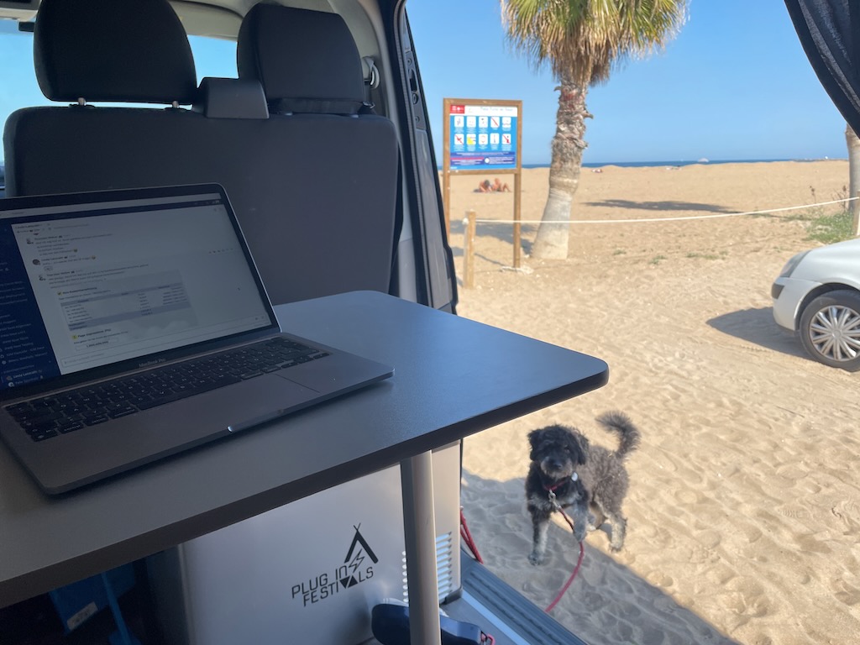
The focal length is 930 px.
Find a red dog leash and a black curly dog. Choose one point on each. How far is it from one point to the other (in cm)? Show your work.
Red dog leash: pixel (581, 548), depth ≈ 338.9 cm
Black curly dog: pixel (579, 480), depth ≈ 335.3 cm
Offset across the image ≈ 25.4 cm
Depth offset = 338.9 − 335.3 = 3.6 cm
Distance = √(offset across the image² + depth offset²) = √(25.4² + 3.6²) = 25.7 cm
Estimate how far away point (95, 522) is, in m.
1.87
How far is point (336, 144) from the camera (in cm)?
266.3
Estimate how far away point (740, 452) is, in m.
3.75
